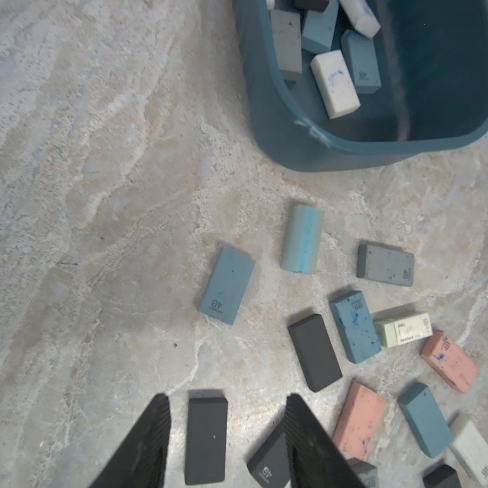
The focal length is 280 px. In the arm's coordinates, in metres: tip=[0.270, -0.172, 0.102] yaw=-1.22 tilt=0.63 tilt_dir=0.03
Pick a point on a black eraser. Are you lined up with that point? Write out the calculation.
Black eraser: at (206, 437)
Spot straight below the gripper: (199, 347)
Gap right in the image ≈ 0.005 m
Gap up in the image ≈ -0.049 m
Image right, in the arm's axes = (cos(yaw), sin(yaw)) = (cos(-1.22), sin(-1.22)) = (0.344, -0.939)
Image up, in the arm's axes = (-sin(yaw), cos(yaw)) = (0.939, 0.344)
Move = gap right * image right + gap up * image up = 0.005 * (0.344, -0.939) + (-0.049) * (0.939, 0.344) = (-0.044, -0.022) m
Goal = tip + move = (0.270, -0.172) + (-0.044, -0.022) = (0.226, -0.194) m
Distance to move = sqrt((-0.044)^2 + (-0.022)^2) = 0.049 m
Lined up (within 0.02 m)? 0.049 >= 0.02, so no
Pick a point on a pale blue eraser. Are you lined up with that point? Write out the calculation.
Pale blue eraser: at (302, 237)
Spot straight below the gripper: (199, 347)
Gap right in the image ≈ 0.068 m
Gap up in the image ≈ 0.070 m
Image right, in the arm's axes = (cos(yaw), sin(yaw)) = (cos(-1.22), sin(-1.22)) = (0.344, -0.939)
Image up, in the arm's axes = (-sin(yaw), cos(yaw)) = (0.939, 0.344)
Move = gap right * image right + gap up * image up = 0.068 * (0.344, -0.939) + 0.070 * (0.939, 0.344) = (0.089, -0.040) m
Goal = tip + move = (0.270, -0.172) + (0.089, -0.040) = (0.359, -0.212) m
Distance to move = sqrt(0.089^2 + (-0.040)^2) = 0.098 m
Lined up (within 0.02 m)? 0.098 >= 0.02, so no
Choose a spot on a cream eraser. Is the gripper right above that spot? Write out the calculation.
Cream eraser: at (402, 331)
Spot straight below the gripper: (199, 347)
Gap right in the image ≈ 0.151 m
Gap up in the image ≈ 0.006 m
Image right, in the arm's axes = (cos(yaw), sin(yaw)) = (cos(-1.22), sin(-1.22)) = (0.344, -0.939)
Image up, in the arm's axes = (-sin(yaw), cos(yaw)) = (0.939, 0.344)
Move = gap right * image right + gap up * image up = 0.151 * (0.344, -0.939) + 0.006 * (0.939, 0.344) = (0.058, -0.140) m
Goal = tip + move = (0.270, -0.172) + (0.058, -0.140) = (0.328, -0.312) m
Distance to move = sqrt(0.058^2 + (-0.140)^2) = 0.152 m
Lined up (within 0.02 m)? 0.152 >= 0.02, so no
